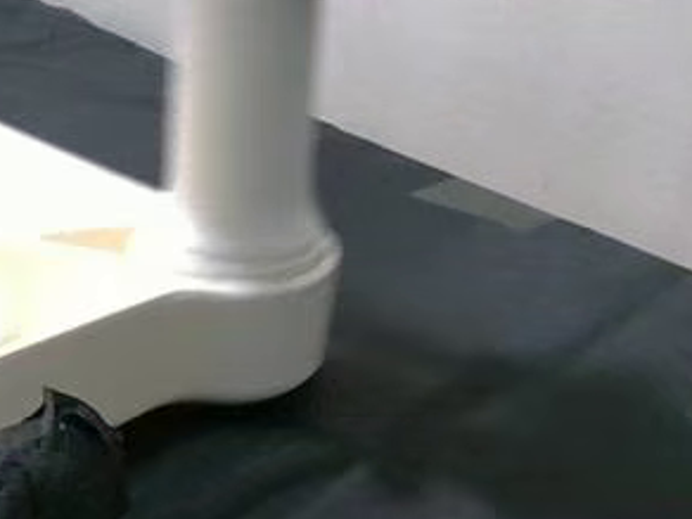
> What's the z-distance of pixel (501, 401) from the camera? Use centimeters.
~34.1 cm
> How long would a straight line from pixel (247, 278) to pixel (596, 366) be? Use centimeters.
~16.1 cm
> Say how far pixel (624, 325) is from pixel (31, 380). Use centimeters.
~26.3 cm
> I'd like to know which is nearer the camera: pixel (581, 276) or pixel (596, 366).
Pixel (596, 366)
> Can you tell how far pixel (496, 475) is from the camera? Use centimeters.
~30.0 cm
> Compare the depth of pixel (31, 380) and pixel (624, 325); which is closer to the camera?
Pixel (31, 380)
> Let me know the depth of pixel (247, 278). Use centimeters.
~28.9 cm
